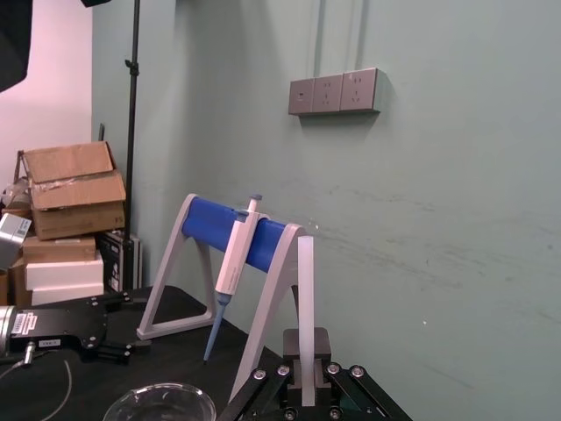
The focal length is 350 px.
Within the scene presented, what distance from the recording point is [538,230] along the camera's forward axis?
22.17 inches

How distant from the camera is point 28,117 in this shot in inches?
82.53

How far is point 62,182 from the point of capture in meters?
1.624

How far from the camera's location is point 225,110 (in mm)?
1184

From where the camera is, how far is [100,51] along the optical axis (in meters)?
2.129

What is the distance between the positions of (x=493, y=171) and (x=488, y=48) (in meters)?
0.219

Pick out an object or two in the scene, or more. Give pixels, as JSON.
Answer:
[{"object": "stirring rod", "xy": [305, 289]}]

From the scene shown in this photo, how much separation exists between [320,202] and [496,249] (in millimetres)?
414

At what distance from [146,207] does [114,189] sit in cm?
22.7

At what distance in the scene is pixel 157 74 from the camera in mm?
1554

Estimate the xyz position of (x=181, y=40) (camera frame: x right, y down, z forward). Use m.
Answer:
(-0.414, -0.710, 1.389)

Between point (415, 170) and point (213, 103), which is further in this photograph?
point (213, 103)

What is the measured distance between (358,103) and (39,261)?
1595mm

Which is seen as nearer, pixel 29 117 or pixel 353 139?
pixel 353 139

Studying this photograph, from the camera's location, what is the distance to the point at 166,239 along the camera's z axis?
1526 mm

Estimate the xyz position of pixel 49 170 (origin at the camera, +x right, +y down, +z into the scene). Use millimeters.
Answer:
(-1096, -213, 1599)

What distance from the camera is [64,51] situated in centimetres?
212.8

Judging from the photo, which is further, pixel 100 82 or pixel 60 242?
pixel 100 82
